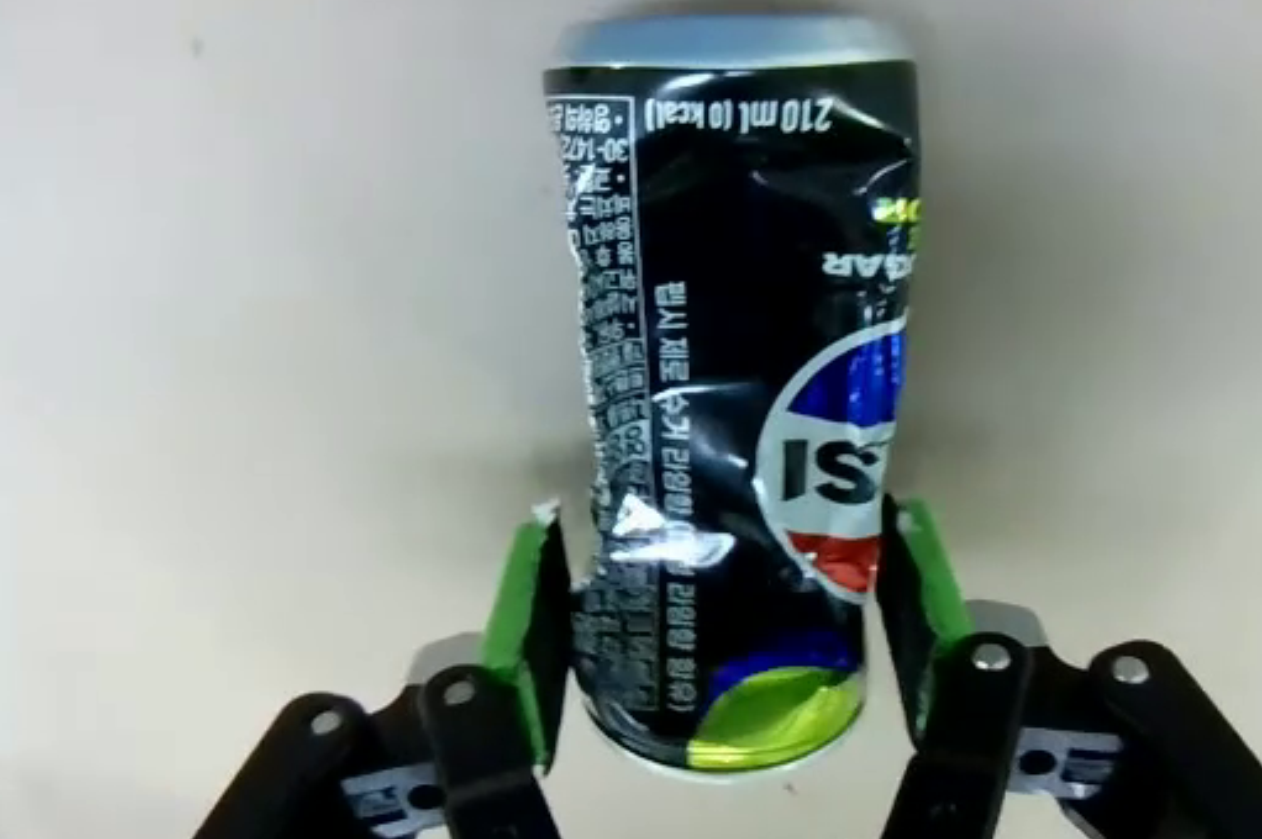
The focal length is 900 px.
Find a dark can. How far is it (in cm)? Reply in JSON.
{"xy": [742, 149], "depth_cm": 10.5}
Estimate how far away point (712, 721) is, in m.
0.130
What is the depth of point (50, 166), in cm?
16.2
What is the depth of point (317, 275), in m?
0.163
